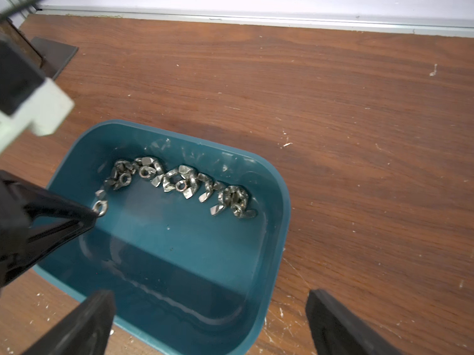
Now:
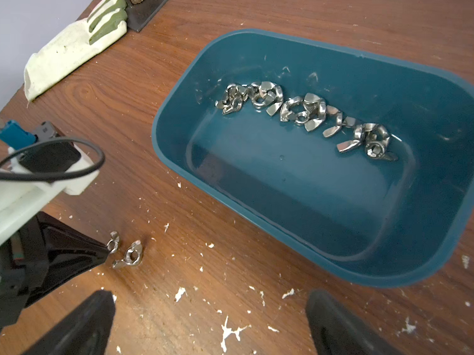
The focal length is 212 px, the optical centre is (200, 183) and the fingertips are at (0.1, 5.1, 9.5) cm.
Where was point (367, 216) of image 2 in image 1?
[238, 273]
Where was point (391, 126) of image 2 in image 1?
[248, 186]
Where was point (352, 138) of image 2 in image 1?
[221, 201]
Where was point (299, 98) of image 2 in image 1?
[175, 170]
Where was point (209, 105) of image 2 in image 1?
[100, 183]
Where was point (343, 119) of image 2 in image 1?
[213, 183]
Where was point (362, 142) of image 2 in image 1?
[227, 204]
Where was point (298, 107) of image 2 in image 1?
[177, 176]
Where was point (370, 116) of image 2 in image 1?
[231, 180]
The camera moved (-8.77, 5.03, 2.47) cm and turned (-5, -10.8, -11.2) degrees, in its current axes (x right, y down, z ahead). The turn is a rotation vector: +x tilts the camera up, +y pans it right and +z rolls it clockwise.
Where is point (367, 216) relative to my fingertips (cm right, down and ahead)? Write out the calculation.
Match in image 1: (238, 273)
Lens distortion: small
Without the rotation = (238, 273) rotated by (5, 10.8, 11.2) degrees = (262, 265)
Shift in x = 262 - 367 = -105 px
Pixels from centre = 262 - 200 = 62 px
Depth = (focal length · move right - pixels from centre · move ahead) / shift = (212 · (-8.77) - 62 · 2.47) / (-105) = (-1859.24 - 153.14) / (-105) = -2012.38 / (-105) = 19.2 cm
Right of the camera ≈ 15.2 cm
Down from the camera ≈ 2.8 cm
Offset = (right, down, depth) - fingertips = (15.2, 2.8, 19.2) - (0.1, 5.1, 9.5) = (15.1, -2.3, 9.7) cm
Is that point where the fingertips would close? no
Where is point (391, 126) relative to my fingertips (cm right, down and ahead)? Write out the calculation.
Match in image 1: (248, 186)
Lens distortion: small
Without the rotation = (248, 186) rotated by (5, 10.8, 11.2) degrees = (292, 181)
Shift in x = 292 - 391 = -99 px
Pixels from centre = 292 - 200 = 92 px
Depth = (focal length · move right - pixels from centre · move ahead) / shift = (212 · (-8.77) - 92 · 2.47) / (-99) = (-1859.24 - 227.24) / (-99) = -2086.48 / (-99) = 21.1 cm
Right of the camera ≈ 19.0 cm
Down from the camera ≈ -5.3 cm
Offset = (right, down, depth) - fingertips = (19.0, -5.3, 21.1) - (0.1, 5.1, 9.5) = (18.9, -10.4, 11.6) cm
Is that point where the fingertips would close? no
